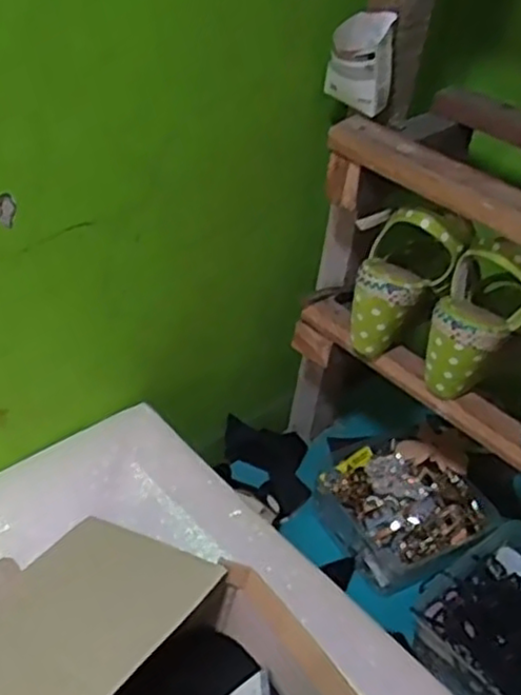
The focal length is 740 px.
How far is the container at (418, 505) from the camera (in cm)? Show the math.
Edge pixels: (347, 451), (444, 566)
Actual span ≈ 17.0 cm
Span in pixels = sqrt((444 - 347)^2 + (566 - 451)^2) = 150 px
Distance from the camera = focal length * actual span / span in pixels = 740 * 17.0 / 150 = 83.9 cm
